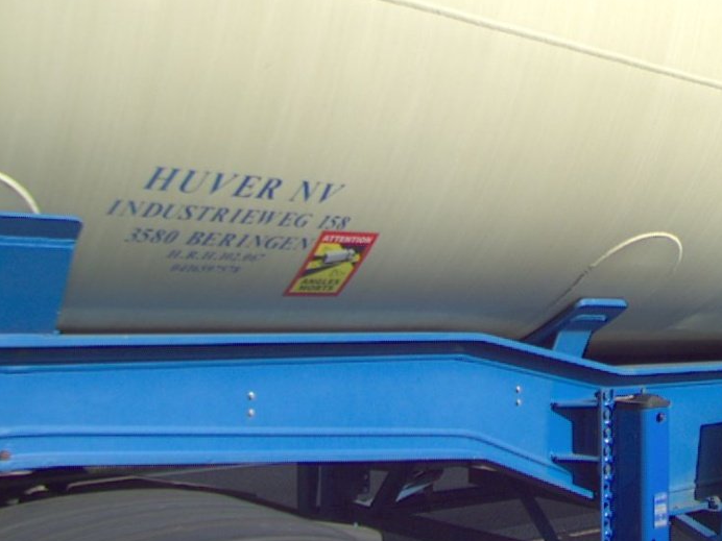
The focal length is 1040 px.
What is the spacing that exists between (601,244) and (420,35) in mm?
1065

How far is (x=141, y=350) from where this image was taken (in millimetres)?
2461

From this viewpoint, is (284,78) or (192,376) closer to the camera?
(284,78)

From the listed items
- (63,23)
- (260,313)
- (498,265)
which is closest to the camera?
(63,23)

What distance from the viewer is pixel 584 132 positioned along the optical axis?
273 centimetres

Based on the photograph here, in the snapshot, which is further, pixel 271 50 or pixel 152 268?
pixel 152 268

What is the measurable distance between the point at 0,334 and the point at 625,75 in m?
1.65

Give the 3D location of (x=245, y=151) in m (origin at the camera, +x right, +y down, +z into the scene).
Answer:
(-0.24, -0.24, 2.25)

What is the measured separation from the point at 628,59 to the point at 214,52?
3.83 feet

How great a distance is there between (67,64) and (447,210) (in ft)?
3.47

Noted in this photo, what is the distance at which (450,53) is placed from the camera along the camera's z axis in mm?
2388

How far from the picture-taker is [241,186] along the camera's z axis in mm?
2298

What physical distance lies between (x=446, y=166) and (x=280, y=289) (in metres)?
0.52

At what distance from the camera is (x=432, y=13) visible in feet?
7.46

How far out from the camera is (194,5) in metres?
2.03

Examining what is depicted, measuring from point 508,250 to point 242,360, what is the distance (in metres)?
0.81

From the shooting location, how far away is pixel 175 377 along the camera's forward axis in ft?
8.21

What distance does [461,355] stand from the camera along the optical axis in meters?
3.04

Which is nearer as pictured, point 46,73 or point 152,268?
point 46,73

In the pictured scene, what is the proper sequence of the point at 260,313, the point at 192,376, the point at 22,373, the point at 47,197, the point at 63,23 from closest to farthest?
1. the point at 63,23
2. the point at 47,197
3. the point at 22,373
4. the point at 192,376
5. the point at 260,313

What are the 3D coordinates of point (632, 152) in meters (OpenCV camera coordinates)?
(0.77, -0.32, 2.88)

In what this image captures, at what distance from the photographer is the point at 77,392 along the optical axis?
92.1 inches

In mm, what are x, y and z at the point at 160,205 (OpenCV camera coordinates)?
(-426, -131, 2265)
